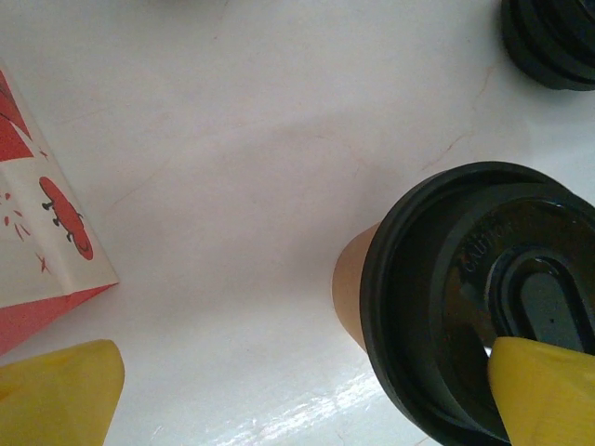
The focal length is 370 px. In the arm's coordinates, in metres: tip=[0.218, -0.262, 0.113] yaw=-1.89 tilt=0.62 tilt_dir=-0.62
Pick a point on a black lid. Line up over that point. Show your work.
Black lid: pixel (480, 257)
Where the gripper would land: (265, 316)
Error right in the image ≈ 0.047 m
Error up in the image ≈ 0.025 m
Image right, in the arm's axes = (cos(yaw), sin(yaw)) = (cos(-1.89), sin(-1.89)) = (-0.314, -0.949)
Image up, in the arm's axes = (-sin(yaw), cos(yaw)) = (0.949, -0.314)
Move = error right × image right + error up × image up = 0.047 × (-0.314, -0.949) + 0.025 × (0.949, -0.314) = (0.009, -0.052) m
New position = tip + move = (0.218, -0.262) + (0.009, -0.052) = (0.227, -0.314) m
Length of the move = √(0.009² + (-0.052)²) = 0.053 m
Lined up before moving (within 0.02 m)? 0.053 ≥ 0.02, so no
